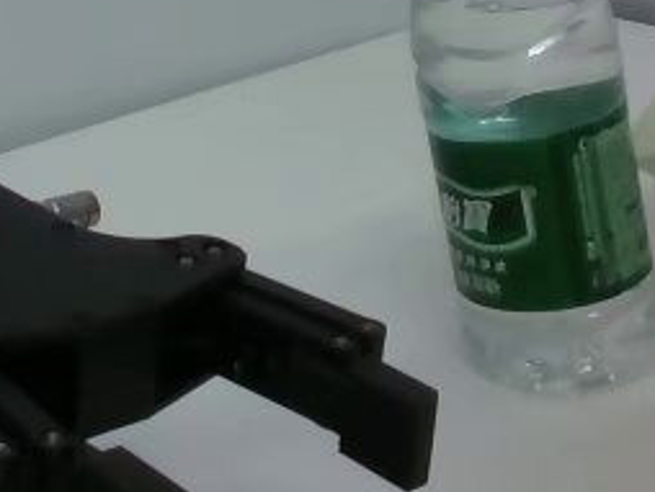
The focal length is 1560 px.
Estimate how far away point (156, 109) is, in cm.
87.6
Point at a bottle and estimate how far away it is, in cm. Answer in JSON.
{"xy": [511, 16], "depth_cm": 44.3}
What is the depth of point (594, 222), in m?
0.45
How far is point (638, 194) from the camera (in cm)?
46.3
